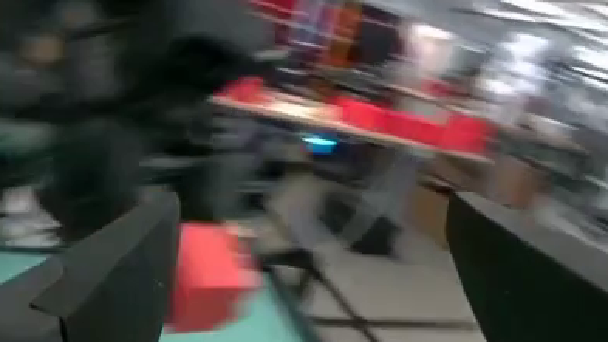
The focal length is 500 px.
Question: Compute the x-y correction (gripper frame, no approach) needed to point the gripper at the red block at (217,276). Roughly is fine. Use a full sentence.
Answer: To center the red block at (217,276) on the tool axis, the gripper moves 29 mm left and 63 mm down.

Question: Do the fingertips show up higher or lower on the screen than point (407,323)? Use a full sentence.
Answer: The fingertips are higher in the image.

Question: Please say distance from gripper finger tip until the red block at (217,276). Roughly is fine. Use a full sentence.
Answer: The separation between the fingertips and the red block at (217,276) measures 91 mm.

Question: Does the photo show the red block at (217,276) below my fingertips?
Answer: Yes.

